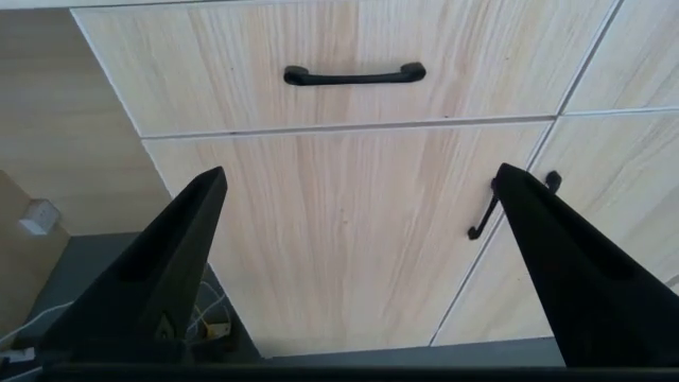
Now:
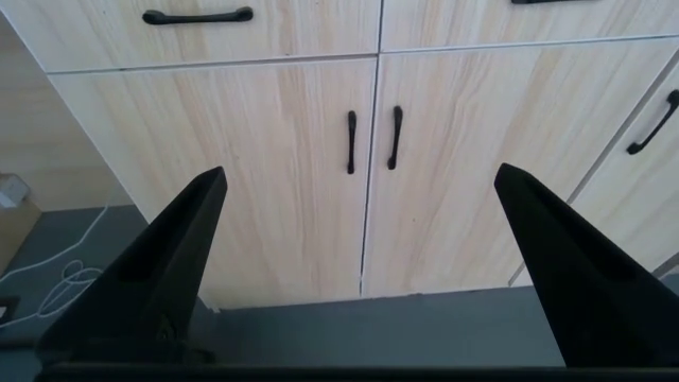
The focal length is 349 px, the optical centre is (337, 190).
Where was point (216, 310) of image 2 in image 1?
[269, 357]
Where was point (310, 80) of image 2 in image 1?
[463, 144]
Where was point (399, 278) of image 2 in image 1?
[477, 329]
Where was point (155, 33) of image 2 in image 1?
[289, 93]
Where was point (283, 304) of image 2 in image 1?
[345, 351]
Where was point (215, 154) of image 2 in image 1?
[321, 219]
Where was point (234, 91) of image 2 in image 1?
[367, 157]
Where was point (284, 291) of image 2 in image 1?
[351, 341]
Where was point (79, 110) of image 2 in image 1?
[171, 176]
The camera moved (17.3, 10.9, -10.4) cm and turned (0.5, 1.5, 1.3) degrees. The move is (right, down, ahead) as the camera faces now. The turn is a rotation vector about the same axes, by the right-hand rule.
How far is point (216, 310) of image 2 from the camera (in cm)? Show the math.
Match in image 1: (269, 357)
Lens distortion: small
Corrected for the turn = (269, 357) rotated by (-0.5, -1.5, -1.3) degrees = (263, 363)
Disparity in y = 363 - 310 = 53 px
Pixels from centre = 363 - 190 = 173 px
Depth = (focal length * move down - pixels from centre * move ahead) / disparity = (349 * 10.9 - 173 * (-10.4)) / 53 = (3804.1 - (-1799.2)) / 53 = 5603.3 / 53 = 105.7 cm
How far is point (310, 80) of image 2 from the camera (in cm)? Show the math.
Match in image 1: (463, 144)
Lens distortion: small
Corrected for the turn = (463, 144) rotated by (-0.5, -1.5, -1.3) degrees = (452, 145)
Disparity in x = 452 - 310 = 142 px
Pixels from centre = 452 - 337 = 115 px
Depth = (focal length * move right - pixels from centre * move ahead) / disparity = (349 * 17.3 - 115 * (-10.4)) / 142 = (6037.7 - (-1196)) / 142 = 7233.7 / 142 = 50.9 cm
